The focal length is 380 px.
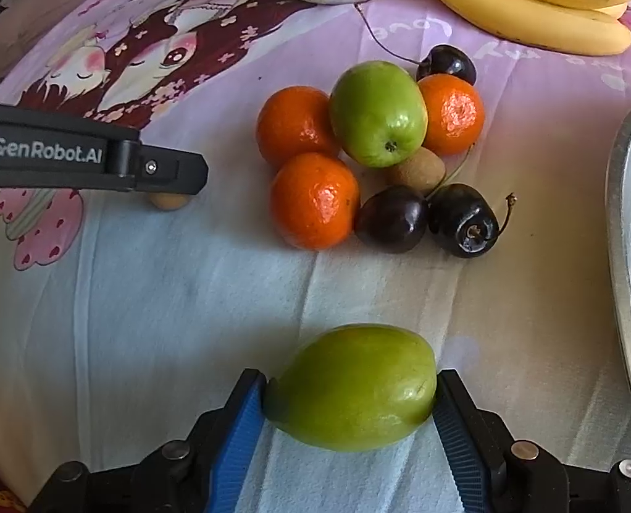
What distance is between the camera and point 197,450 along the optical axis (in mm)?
78

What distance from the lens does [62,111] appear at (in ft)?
0.860

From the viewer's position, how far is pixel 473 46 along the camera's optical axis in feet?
0.638

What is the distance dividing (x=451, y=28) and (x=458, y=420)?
229mm

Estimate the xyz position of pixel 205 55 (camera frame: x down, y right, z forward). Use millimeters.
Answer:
(-144, -81, 239)

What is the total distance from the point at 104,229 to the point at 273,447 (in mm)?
144

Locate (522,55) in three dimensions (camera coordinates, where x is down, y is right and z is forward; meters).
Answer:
(-0.128, 0.124, 0.186)

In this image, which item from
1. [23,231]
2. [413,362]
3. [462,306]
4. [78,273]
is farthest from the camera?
[23,231]

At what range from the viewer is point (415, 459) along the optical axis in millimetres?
110

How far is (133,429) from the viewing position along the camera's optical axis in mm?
134

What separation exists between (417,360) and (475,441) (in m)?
0.031

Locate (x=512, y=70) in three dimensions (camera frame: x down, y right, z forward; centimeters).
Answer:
(-11.0, 11.1, 18.0)

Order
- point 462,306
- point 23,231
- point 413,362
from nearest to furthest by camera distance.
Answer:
point 413,362
point 462,306
point 23,231

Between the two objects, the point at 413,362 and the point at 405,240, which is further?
the point at 405,240

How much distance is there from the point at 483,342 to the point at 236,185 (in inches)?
5.03

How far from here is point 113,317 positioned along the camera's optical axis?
159mm

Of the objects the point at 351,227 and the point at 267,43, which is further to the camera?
the point at 267,43

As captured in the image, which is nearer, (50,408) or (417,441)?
(417,441)

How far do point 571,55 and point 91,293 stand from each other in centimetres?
32.0

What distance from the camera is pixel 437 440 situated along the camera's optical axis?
0.111 metres

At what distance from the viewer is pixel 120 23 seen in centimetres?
29.4

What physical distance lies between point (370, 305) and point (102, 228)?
149 mm

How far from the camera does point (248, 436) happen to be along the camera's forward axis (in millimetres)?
96
